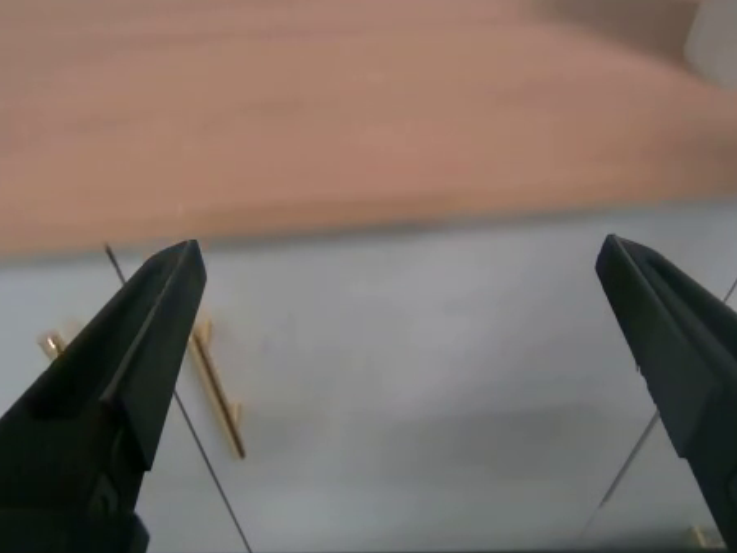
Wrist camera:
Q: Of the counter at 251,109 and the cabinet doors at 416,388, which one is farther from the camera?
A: The cabinet doors
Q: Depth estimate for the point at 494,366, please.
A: 39.6 centimeters
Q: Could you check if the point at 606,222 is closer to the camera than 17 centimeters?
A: No
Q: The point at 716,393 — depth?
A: 8.4 centimeters
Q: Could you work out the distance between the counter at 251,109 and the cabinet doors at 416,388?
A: 23.0 centimeters
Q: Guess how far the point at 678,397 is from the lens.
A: 9.5 centimeters
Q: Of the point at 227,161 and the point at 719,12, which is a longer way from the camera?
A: The point at 719,12
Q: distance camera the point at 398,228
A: 28.1 centimeters
